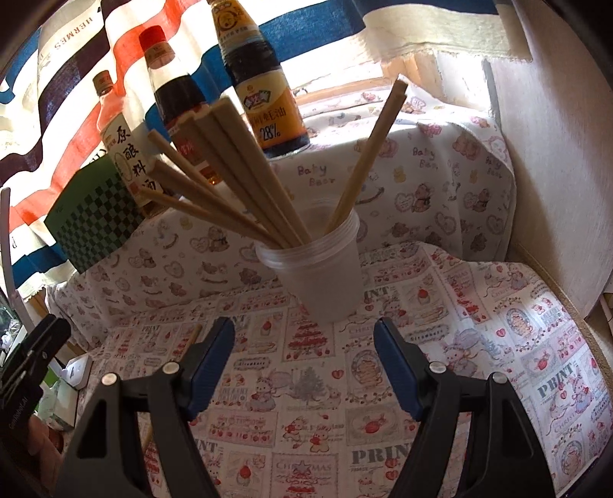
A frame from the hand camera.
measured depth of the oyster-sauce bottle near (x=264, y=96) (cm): 19.8
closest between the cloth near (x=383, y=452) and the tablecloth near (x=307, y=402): cloth
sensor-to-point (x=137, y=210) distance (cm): 29.7
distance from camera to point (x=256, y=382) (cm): 20.4
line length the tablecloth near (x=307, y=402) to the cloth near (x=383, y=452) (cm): 8.0
